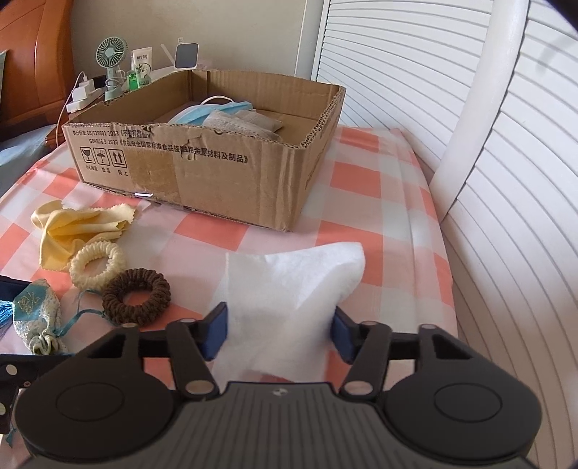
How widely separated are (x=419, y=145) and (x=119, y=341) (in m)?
0.462

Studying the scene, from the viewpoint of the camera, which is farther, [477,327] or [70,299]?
[477,327]

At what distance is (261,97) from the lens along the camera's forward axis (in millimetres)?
366

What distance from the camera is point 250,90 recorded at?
362 millimetres

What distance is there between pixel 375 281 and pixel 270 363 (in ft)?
0.350

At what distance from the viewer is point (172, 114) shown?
0.348 meters

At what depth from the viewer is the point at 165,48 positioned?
0.668m

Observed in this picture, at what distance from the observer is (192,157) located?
7.15 inches

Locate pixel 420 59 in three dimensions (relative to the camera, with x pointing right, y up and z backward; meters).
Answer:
(0.236, 0.315, -0.323)

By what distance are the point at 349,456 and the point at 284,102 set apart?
0.415m

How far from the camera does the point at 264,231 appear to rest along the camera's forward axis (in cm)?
21.7

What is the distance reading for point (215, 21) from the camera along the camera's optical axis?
660 millimetres

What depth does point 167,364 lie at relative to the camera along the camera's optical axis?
0.443ft

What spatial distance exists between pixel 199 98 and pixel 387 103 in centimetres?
35.6

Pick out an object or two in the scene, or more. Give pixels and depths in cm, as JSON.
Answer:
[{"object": "white rail", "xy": [480, 89], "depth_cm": 19.7}, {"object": "charger", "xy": [83, 92], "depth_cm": 54.9}, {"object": "box", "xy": [216, 173], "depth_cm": 18.5}, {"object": "white cloth", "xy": [296, 274], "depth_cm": 14.8}]

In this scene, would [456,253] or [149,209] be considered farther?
[456,253]

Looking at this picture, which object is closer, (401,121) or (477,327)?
(477,327)

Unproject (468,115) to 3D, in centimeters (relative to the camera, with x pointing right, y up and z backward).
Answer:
(21.8, 15.2, -22.6)
